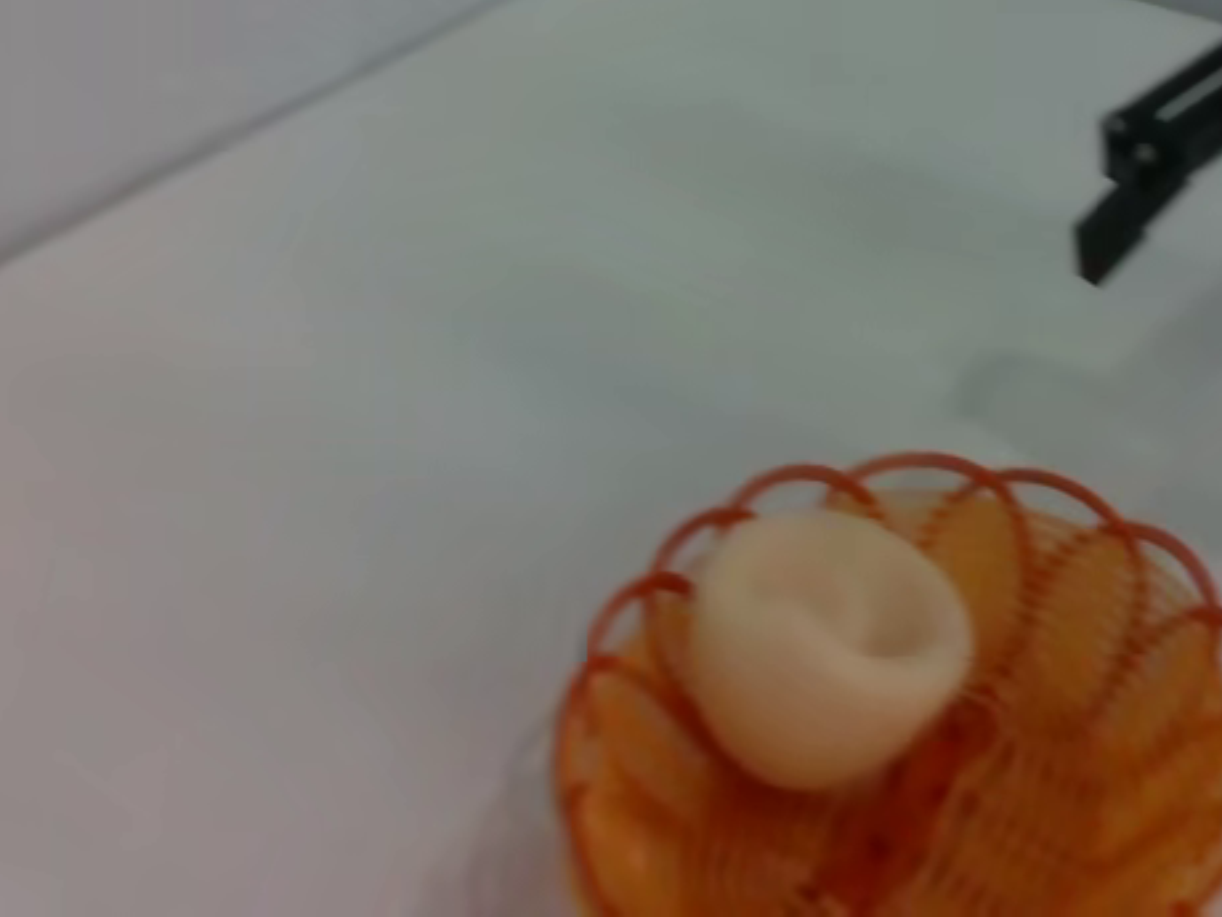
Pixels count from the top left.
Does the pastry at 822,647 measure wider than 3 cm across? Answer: Yes
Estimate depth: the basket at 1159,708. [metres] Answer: Approx. 0.365 m
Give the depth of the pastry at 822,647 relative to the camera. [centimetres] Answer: Approx. 33.0 cm
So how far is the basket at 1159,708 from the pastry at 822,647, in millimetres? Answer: Approx. 88 mm
